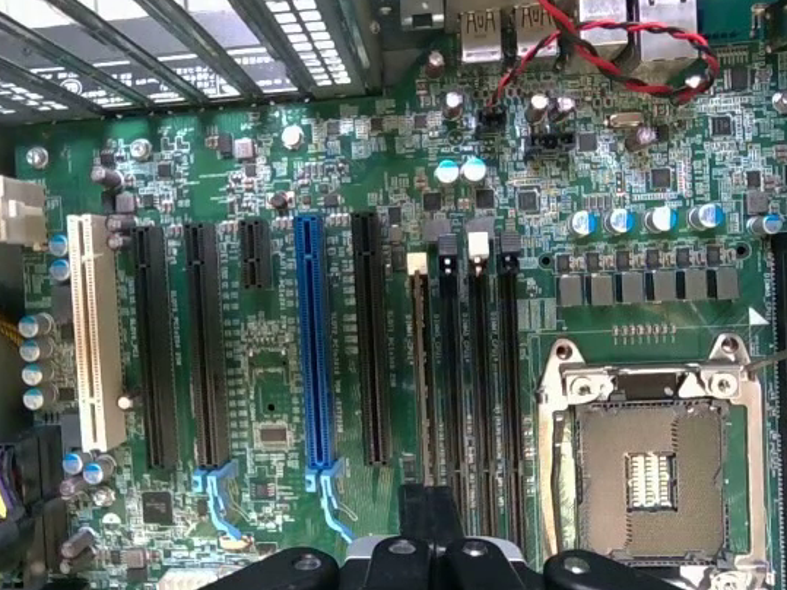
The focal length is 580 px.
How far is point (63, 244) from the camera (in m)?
0.212
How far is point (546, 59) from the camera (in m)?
0.191
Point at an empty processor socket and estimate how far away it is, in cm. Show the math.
Pixel: (651, 476)
Edge pixels: (649, 405), (651, 561)
Span in the image = √((651 − 649)² + (561 − 405)²) = 156 px
Actual span ≈ 5.6 cm
Depth = focal length × actual span / span in the image = 580 × 5.6 / 156 = 20.8 cm
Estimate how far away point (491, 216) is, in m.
0.200
